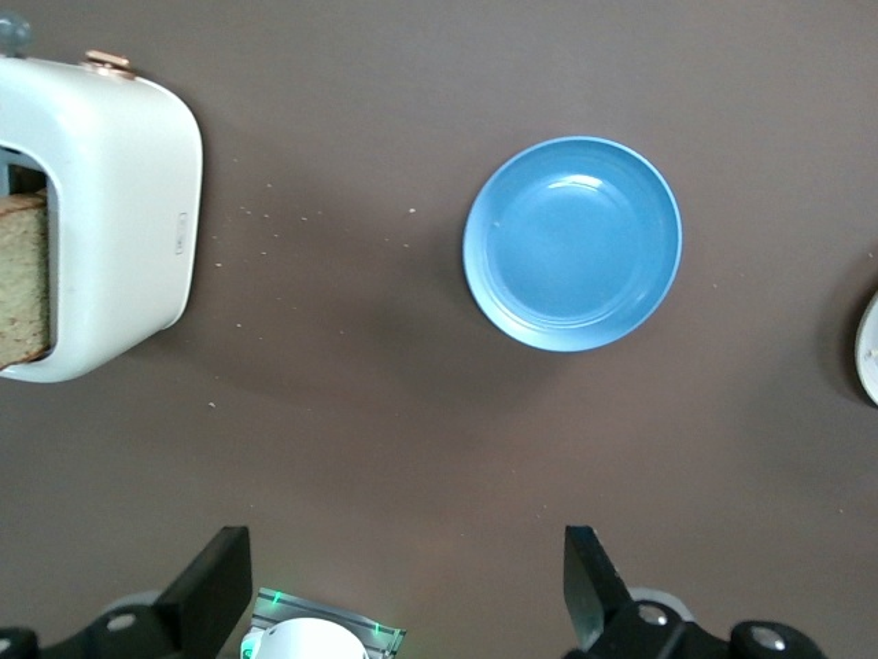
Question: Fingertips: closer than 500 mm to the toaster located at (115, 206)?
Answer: Yep

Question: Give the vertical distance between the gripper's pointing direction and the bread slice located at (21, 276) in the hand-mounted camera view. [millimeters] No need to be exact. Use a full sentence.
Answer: Aligning the fingers with the bread slice located at (21, 276), as seen in the wrist camera, takes a vertical move of 84 mm up.

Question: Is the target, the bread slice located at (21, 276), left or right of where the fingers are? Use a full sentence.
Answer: With respect to the fingers, the bread slice located at (21, 276) is located on the left.

